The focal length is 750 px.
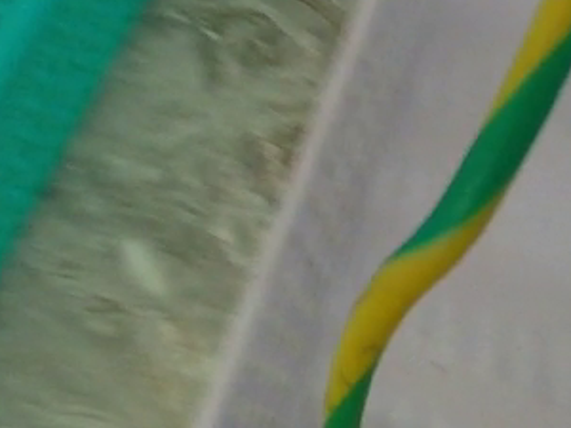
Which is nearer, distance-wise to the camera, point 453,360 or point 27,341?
point 453,360

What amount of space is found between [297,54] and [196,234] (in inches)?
3.96

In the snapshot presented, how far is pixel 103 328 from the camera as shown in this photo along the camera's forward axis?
0.329m

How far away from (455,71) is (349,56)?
97mm

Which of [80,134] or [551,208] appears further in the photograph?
[80,134]

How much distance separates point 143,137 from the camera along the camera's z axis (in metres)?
0.359

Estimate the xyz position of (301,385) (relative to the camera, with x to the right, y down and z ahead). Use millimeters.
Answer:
(7, 68, 295)

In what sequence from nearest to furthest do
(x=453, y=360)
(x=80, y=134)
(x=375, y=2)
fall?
1. (x=375, y=2)
2. (x=453, y=360)
3. (x=80, y=134)

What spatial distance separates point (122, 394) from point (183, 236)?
7.2cm

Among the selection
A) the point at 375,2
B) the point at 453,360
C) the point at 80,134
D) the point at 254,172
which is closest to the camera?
the point at 375,2

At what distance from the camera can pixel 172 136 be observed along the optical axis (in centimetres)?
35.7

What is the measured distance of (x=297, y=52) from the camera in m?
0.360

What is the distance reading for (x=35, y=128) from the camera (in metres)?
0.316

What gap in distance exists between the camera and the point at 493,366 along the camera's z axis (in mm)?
288

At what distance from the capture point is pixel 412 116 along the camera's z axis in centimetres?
33.3

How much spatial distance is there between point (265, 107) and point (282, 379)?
0.446ft

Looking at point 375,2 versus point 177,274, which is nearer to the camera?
point 375,2

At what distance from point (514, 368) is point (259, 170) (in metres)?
0.141

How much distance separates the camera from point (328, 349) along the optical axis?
30.0 centimetres

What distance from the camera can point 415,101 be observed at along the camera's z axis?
0.335 m

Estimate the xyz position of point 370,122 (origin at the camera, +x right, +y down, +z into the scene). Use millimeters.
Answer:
(34, -37, 295)

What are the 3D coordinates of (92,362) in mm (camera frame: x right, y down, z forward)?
(-82, 63, 325)

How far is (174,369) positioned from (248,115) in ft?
0.398
